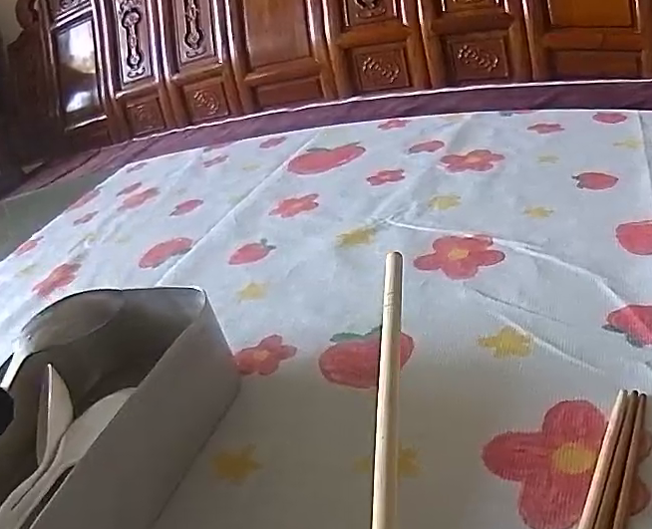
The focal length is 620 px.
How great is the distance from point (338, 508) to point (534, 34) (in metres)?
1.162

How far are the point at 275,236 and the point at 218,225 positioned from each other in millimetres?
82

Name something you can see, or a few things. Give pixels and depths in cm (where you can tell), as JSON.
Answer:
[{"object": "single pale chopstick", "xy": [387, 427]}, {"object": "tray", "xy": [148, 467], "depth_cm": 24.6}]

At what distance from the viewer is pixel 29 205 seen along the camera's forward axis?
904 mm

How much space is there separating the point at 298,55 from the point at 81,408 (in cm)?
121.3

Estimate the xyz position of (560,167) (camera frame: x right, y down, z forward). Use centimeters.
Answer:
(18.5, -8.5, 46.9)

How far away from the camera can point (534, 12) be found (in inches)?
44.64

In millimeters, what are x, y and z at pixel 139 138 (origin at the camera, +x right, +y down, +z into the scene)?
(-518, -368, 1649)

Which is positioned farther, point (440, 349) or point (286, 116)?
point (286, 116)

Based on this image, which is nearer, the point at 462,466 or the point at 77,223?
the point at 462,466

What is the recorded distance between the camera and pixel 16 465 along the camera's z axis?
30.5cm

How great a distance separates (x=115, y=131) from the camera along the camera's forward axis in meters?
1.727

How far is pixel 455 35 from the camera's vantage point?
1228mm

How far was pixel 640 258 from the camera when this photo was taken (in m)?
0.330

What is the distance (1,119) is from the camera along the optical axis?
1864 millimetres

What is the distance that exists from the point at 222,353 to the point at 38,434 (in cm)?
12.2

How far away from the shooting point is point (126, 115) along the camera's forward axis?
1.695m

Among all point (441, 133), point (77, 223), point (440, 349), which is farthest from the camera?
point (77, 223)
